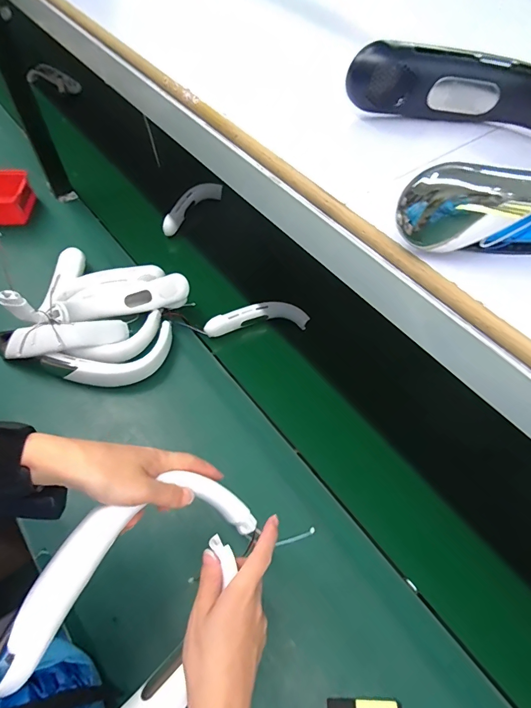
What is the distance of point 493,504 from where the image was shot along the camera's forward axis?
0.713 meters

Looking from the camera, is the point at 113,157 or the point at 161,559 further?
the point at 113,157

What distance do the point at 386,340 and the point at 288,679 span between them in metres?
0.614

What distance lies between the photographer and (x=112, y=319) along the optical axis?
28.29 inches

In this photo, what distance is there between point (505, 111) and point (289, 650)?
64.5 cm

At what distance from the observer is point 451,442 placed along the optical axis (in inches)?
31.22

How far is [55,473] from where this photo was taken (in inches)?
11.63

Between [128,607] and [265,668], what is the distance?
19.6 cm

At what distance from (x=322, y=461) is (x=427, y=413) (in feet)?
0.823

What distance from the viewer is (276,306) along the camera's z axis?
2.510 feet

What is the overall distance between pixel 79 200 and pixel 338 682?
110.0 cm

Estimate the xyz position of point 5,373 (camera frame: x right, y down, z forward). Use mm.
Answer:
(-481, 36, 713)

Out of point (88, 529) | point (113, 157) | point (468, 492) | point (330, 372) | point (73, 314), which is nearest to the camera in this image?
point (88, 529)

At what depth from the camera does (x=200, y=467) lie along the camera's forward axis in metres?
0.381

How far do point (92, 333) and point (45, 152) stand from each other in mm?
605

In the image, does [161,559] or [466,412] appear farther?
[466,412]

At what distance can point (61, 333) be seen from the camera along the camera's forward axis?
0.647 meters

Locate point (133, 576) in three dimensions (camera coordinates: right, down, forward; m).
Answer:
(-0.185, 0.311, 0.540)

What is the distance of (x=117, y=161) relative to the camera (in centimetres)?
154.9

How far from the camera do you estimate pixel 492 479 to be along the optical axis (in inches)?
28.74

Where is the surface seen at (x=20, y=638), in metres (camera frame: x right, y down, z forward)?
(-0.173, 0.202, 0.273)

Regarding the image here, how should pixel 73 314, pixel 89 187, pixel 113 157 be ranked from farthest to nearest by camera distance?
1. pixel 113 157
2. pixel 89 187
3. pixel 73 314
